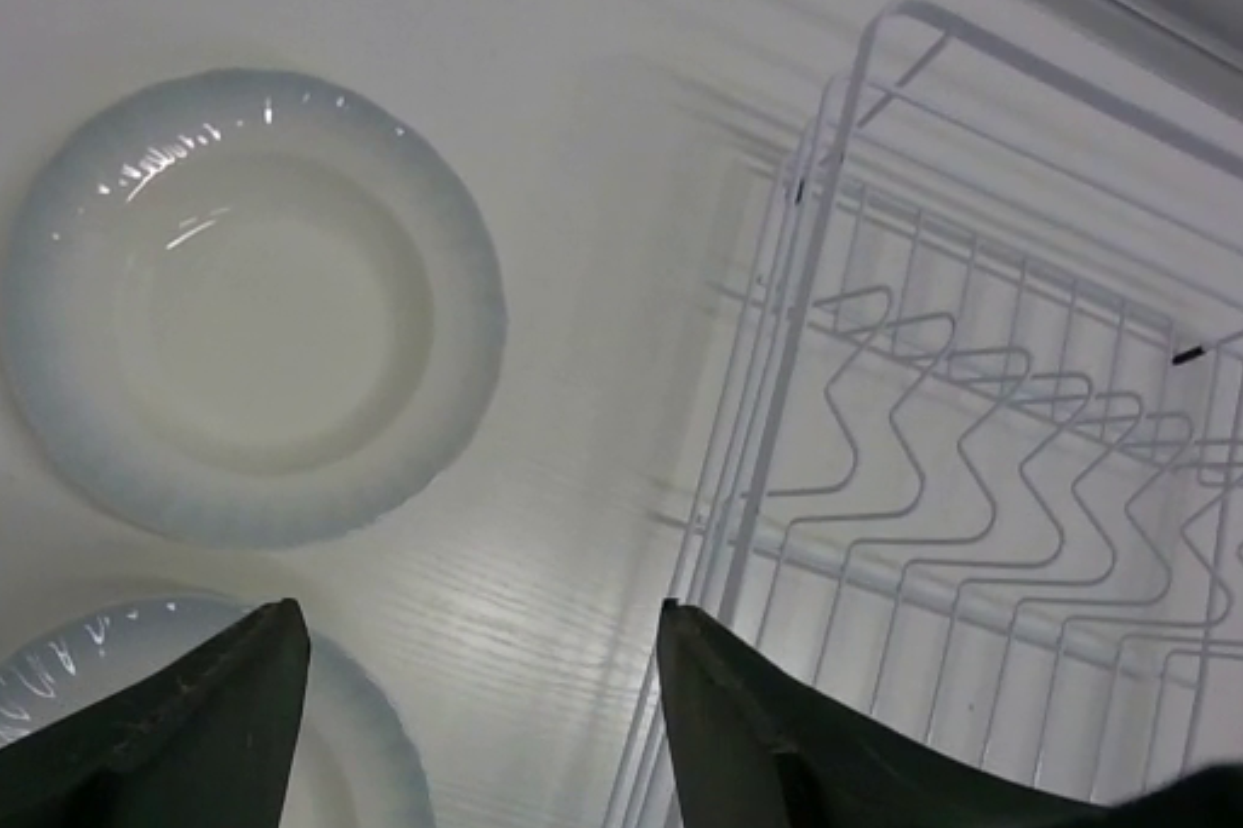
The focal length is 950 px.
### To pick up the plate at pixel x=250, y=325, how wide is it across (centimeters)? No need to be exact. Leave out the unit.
19

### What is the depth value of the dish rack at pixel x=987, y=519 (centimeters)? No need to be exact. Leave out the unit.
46

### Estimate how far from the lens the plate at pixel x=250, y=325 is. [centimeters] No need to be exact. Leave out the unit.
38

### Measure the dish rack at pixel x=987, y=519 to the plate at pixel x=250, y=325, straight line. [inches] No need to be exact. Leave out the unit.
14

